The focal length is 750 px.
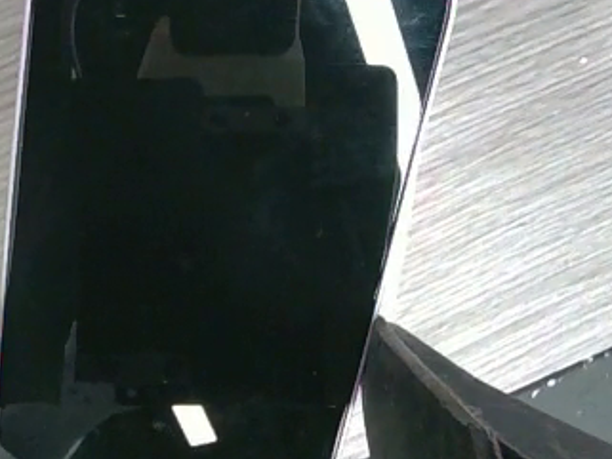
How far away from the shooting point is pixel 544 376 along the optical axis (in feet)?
0.947

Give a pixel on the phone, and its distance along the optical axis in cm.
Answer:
(199, 265), 13.8 cm

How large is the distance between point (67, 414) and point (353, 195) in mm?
69

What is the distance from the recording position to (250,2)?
0.125m

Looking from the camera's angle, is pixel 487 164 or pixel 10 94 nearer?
pixel 10 94

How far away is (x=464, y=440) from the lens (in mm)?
96

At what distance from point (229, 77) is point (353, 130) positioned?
0.024 metres

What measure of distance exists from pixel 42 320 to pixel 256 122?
0.054 metres

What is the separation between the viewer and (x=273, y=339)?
0.472 ft

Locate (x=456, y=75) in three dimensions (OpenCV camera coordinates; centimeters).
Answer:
(4.7, -4.9, 24.7)

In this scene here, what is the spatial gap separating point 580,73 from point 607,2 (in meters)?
0.023

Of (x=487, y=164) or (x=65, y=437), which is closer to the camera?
(x=65, y=437)

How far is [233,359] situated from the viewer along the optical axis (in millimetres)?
143

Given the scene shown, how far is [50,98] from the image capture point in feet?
0.412

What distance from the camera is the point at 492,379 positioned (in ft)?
0.927

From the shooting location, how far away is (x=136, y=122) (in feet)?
0.423

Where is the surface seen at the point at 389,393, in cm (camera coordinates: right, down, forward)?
(1.4, 2.8, 13.0)

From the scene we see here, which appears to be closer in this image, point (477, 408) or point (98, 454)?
point (477, 408)
